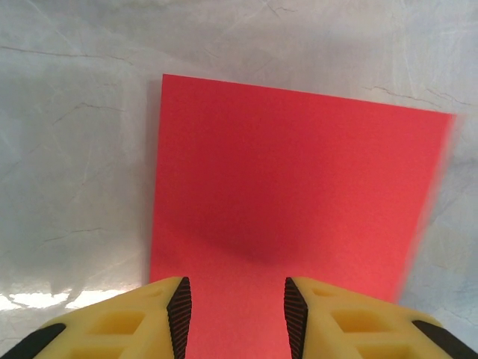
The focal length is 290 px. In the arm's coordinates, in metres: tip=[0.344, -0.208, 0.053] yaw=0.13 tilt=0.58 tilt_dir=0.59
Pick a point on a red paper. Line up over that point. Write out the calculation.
Red paper: pixel (281, 183)
Where the gripper would land: (209, 265)
Offset right in the image ≈ 0.024 m
Offset up in the image ≈ 0.030 m
Image right, in the arm's axes = (cos(yaw), sin(yaw)) = (cos(0.13), sin(0.13)) = (0.992, 0.130)
Image up, in the arm's axes = (-sin(yaw), cos(yaw)) = (-0.130, 0.992)
Move = offset right · image right + offset up · image up = 0.024 · (0.992, 0.130) + 0.030 · (-0.130, 0.992) = (0.020, 0.033) m
Target = tip + move = (0.344, -0.208) + (0.020, 0.033) = (0.364, -0.175) m
Length of the move = √(0.020² + 0.033²) = 0.039 m
Lined up already (within 0.02 m)? 0.039 ≥ 0.02, so no
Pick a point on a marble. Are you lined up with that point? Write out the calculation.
Marble: pixel (84, 63)
Where the gripper would land: (209, 265)
Offset right in the image ≈ -0.035 m
Offset up in the image ≈ 0.070 m
Image right, in the arm's axes = (cos(yaw), sin(yaw)) = (cos(0.13), sin(0.13)) = (0.992, 0.130)
Image up, in the arm's axes = (-sin(yaw), cos(yaw)) = (-0.130, 0.992)
Move = offset right · image right + offset up · image up = -0.035 · (0.992, 0.130) + 0.070 · (-0.130, 0.992) = (-0.044, 0.065) m
Target = tip + move = (0.344, -0.208) + (-0.044, 0.065) = (0.300, -0.143) m
Length of the move = √((-0.044)² + 0.065²) = 0.078 m
Lined up (within 0.02 m)? 0.078 ≥ 0.02, so no
